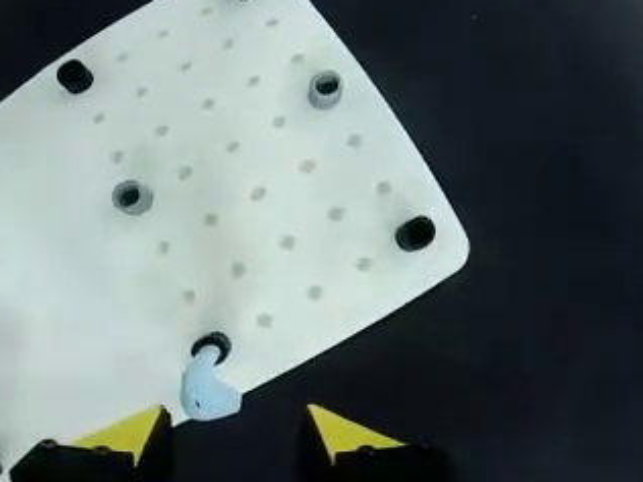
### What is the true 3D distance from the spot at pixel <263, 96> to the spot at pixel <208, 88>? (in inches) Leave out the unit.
0.8

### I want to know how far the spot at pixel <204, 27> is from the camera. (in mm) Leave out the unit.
155

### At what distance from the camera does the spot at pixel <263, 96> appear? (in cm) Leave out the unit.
15.4

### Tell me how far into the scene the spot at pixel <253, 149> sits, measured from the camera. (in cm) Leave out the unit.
15.2

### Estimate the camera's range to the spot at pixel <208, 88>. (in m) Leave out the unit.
0.153

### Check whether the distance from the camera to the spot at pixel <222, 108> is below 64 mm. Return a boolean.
False

